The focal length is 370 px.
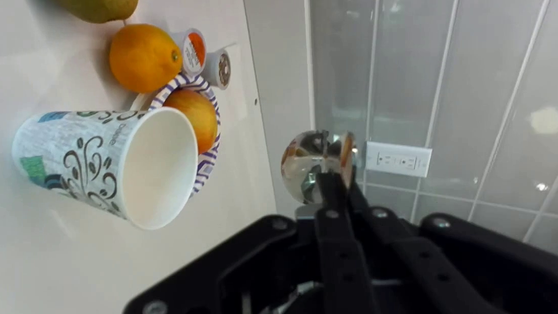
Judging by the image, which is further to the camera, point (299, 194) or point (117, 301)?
point (117, 301)

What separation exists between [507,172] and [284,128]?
0.392 m

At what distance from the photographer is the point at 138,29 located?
0.327m

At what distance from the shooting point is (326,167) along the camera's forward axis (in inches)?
6.80

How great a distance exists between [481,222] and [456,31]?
39.0 centimetres

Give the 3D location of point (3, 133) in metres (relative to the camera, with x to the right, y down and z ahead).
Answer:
(-0.195, -0.016, 0.259)

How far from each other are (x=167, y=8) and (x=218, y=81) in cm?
9.7

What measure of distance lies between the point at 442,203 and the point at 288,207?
1.060 feet

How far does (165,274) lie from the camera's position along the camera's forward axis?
0.473m

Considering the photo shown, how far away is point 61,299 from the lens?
1.071 ft

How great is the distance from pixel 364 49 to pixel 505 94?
22.0 cm

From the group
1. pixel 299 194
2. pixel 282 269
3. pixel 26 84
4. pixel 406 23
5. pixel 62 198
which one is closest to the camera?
pixel 282 269

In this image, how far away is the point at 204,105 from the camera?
0.410 meters

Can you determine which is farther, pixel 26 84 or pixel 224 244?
pixel 26 84

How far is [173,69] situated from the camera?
341 millimetres

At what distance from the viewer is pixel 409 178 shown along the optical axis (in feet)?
2.321

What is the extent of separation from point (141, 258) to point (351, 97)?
1.349 feet

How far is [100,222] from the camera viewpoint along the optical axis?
35.8 centimetres

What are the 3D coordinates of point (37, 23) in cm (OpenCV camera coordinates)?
(-17.9, -9.9, 27.2)

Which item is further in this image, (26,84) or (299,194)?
(26,84)

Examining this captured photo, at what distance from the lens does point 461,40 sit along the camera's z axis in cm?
53.5

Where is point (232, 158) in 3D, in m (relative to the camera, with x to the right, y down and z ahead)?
(-0.077, 0.002, 0.614)

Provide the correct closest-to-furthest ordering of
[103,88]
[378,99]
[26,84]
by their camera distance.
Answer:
[26,84]
[103,88]
[378,99]
